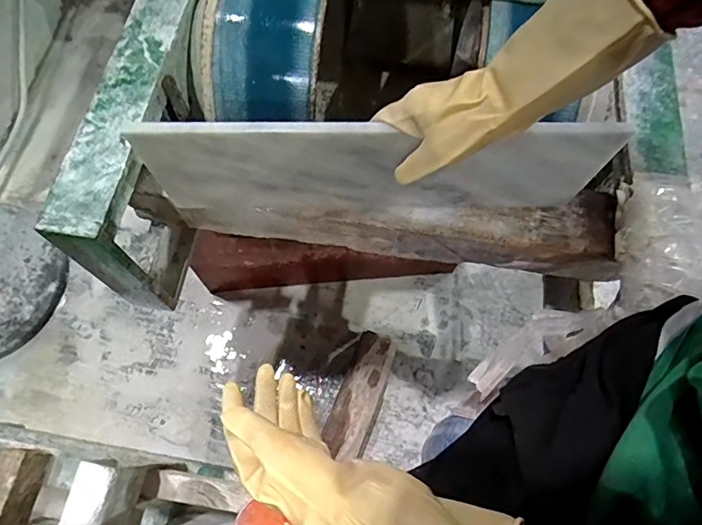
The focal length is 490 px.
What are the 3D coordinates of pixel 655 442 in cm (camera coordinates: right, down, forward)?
(19.1, 11.3, 30.5)

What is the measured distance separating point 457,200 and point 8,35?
1.270m

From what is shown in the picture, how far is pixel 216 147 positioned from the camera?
1.438ft

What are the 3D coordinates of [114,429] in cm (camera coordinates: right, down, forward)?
(-51.9, 36.8, 106.7)

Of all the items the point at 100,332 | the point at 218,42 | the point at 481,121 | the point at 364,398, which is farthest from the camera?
the point at 100,332

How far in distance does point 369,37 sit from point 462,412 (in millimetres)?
1037

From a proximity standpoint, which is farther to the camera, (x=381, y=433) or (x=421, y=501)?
(x=381, y=433)

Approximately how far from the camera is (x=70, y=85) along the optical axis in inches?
53.11

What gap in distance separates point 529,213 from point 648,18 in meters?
0.287

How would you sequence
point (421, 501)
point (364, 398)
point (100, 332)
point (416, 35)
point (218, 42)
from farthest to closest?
point (416, 35), point (100, 332), point (364, 398), point (218, 42), point (421, 501)

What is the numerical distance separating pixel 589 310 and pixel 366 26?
39.48 inches

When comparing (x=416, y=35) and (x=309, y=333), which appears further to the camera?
(x=416, y=35)

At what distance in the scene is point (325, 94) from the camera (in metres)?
0.794

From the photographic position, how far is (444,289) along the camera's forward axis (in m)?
1.211

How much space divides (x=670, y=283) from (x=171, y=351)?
39.72 inches

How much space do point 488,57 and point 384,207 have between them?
0.659ft

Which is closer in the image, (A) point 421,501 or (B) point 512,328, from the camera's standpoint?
(A) point 421,501

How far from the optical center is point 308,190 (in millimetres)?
520

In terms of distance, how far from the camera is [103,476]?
1.976 ft

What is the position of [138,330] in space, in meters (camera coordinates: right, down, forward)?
(-0.503, 0.162, 1.151)

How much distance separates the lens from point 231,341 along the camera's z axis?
1154 mm

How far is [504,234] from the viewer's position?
0.557 m

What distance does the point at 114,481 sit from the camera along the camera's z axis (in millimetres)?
602
